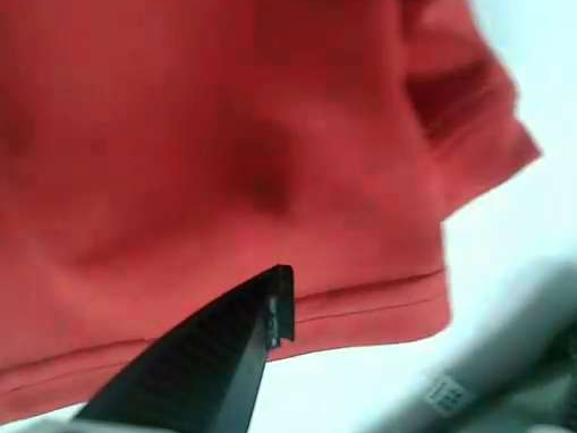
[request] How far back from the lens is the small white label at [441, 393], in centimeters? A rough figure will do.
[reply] 19cm
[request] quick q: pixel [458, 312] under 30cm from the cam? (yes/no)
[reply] yes
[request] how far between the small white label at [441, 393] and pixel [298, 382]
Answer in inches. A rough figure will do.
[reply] 2in
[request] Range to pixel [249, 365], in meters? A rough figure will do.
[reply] 0.11m
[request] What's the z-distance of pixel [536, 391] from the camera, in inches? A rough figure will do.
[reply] 7in
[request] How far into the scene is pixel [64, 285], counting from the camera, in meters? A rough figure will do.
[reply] 0.15m
